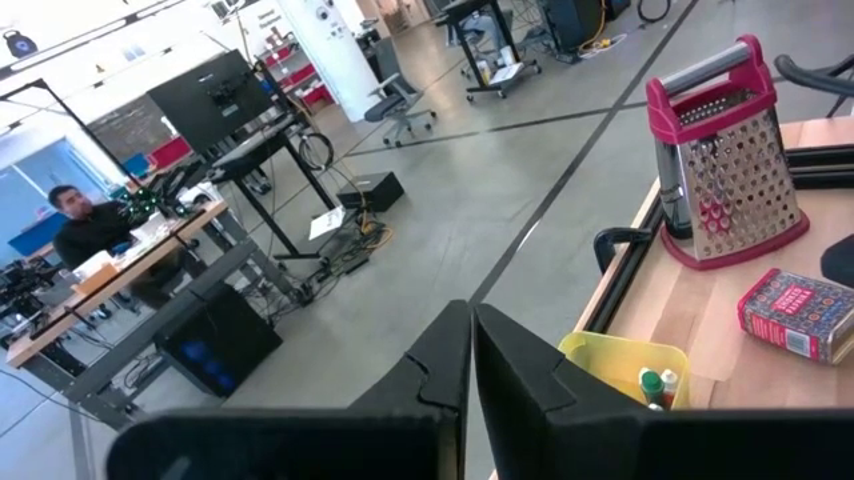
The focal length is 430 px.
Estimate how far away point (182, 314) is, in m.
2.411
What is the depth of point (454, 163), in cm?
356.3
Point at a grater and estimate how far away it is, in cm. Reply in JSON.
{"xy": [734, 215], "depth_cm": 50.8}
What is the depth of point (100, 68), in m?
4.372
